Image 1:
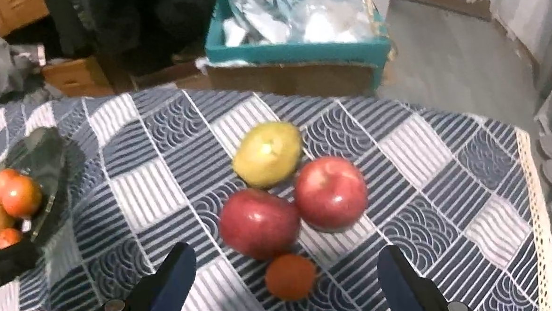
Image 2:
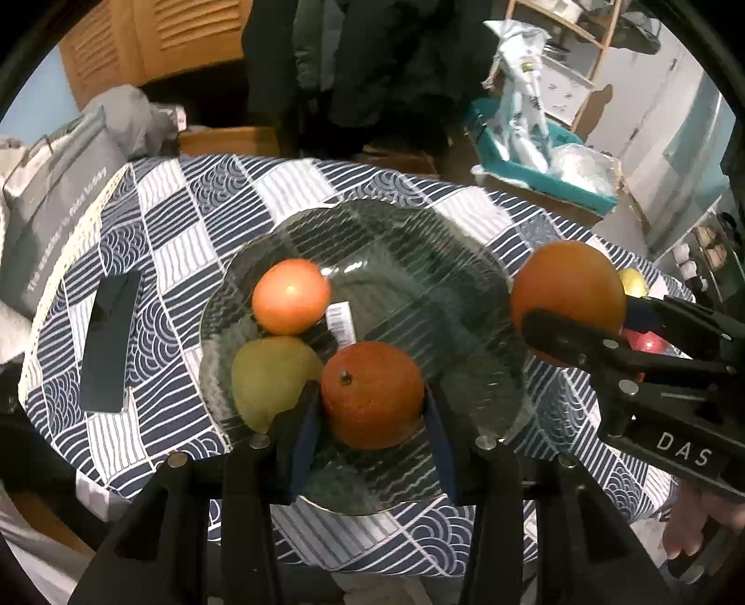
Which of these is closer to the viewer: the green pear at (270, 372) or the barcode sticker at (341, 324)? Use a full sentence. Of the green pear at (270, 372) and the barcode sticker at (341, 324), the lower depth value goes to the green pear.
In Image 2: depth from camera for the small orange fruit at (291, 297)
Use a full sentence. The small orange fruit at (291, 297) lies at roughly 19.6 centimeters from the camera.
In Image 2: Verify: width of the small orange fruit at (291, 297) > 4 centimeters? Yes.
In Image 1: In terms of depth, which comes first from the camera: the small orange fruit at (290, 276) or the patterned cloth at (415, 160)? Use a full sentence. Between the small orange fruit at (290, 276) and the patterned cloth at (415, 160), the one that comes first in depth is the small orange fruit.
